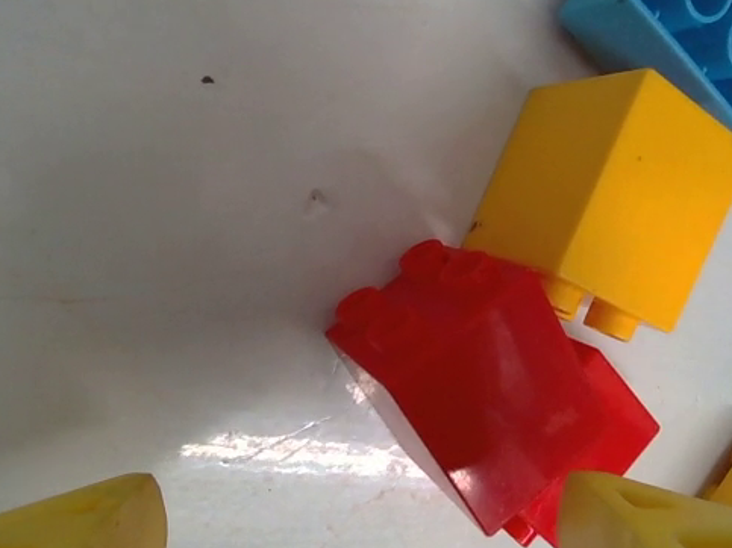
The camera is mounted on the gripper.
Operator: Sweeping the red brick seen at (488,389) closer to the yellow brick seen at (617,193): fingers go on which side of the red brick seen at (488,389), right or left, in the camera view?
Robot: Left
Operator: Which way does the yellow brick seen at (617,193) travel if it's shoved outward, away from the photo's middle, right or left?
Robot: Right
Operator: If this image loads line by line from the top down, which of the red brick seen at (488,389) or the yellow brick seen at (617,193) appears on screen first?
Robot: The yellow brick
Operator: Pushing the red brick seen at (488,389) from its left side in the image, would it travel toward the middle or the edge of the photo?
Robot: The edge
